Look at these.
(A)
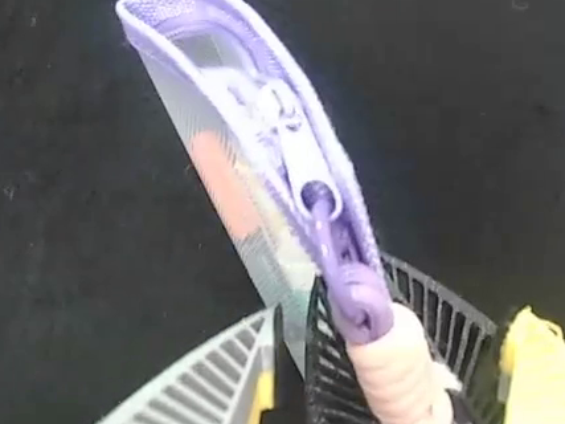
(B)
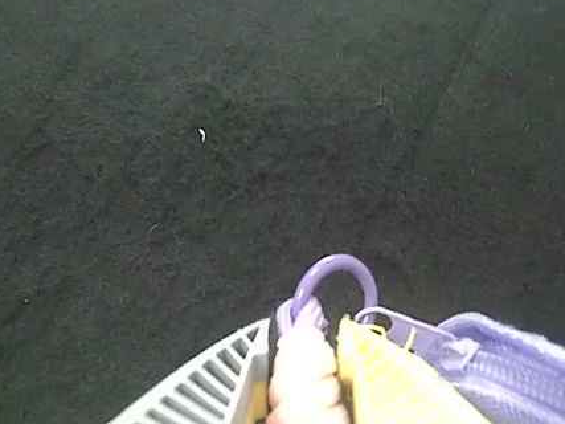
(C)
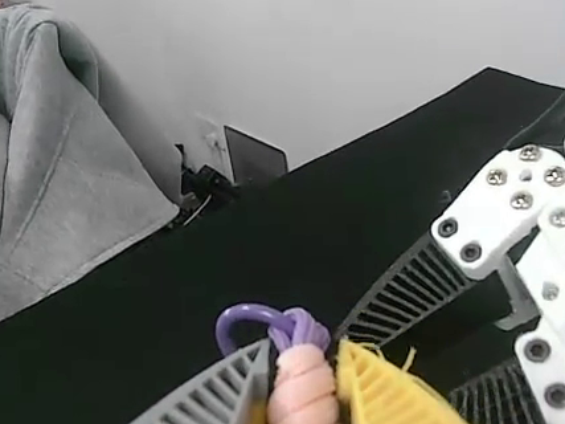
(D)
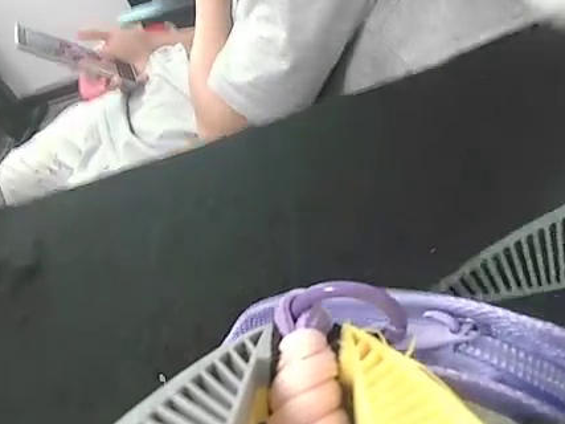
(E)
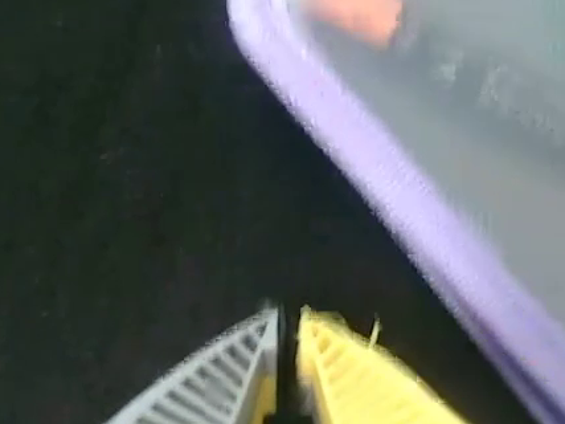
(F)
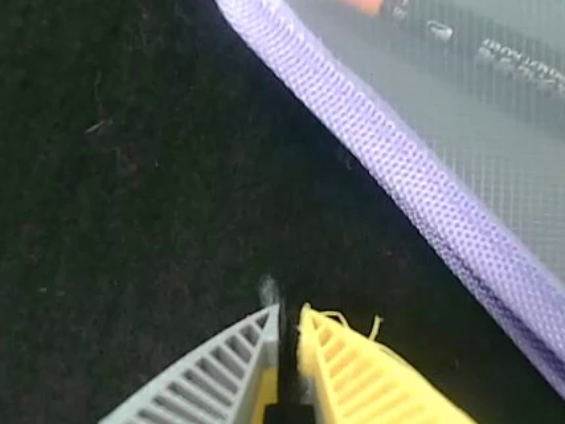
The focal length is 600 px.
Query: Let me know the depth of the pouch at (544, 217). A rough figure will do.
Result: 15 centimeters
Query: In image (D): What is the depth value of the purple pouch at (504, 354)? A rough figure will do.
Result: 14 centimeters
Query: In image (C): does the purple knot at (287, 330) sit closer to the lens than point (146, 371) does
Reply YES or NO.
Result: YES
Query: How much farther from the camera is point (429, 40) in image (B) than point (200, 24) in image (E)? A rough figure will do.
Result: 16 centimeters
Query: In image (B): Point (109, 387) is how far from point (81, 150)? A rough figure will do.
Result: 11 centimeters
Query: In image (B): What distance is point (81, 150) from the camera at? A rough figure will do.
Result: 28 centimeters
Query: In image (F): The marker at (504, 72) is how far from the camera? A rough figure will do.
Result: 15 centimeters
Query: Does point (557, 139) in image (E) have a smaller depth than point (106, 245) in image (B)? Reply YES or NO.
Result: YES
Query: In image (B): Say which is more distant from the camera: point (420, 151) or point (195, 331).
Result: point (420, 151)
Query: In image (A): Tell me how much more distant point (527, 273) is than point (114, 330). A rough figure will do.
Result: 8 centimeters
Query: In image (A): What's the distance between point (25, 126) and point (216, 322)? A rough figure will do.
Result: 13 centimeters
